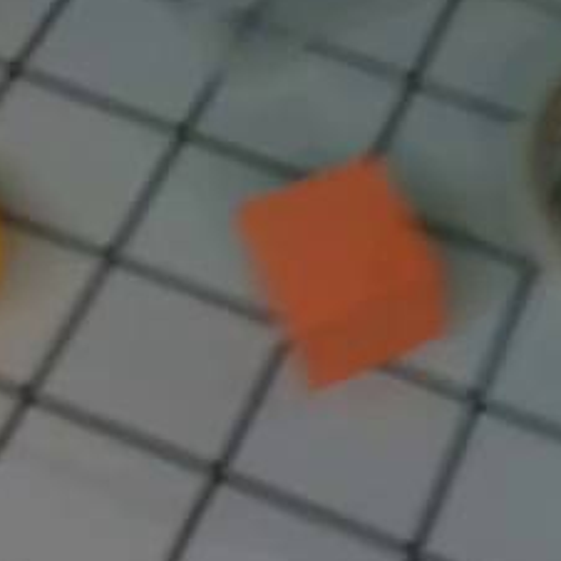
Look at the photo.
<question>Give me the range from the camera to the orange block.</question>
<answer>34 centimetres</answer>
<question>Planning a pinch grasp on the orange block: how wide is it?</question>
<answer>4 centimetres</answer>
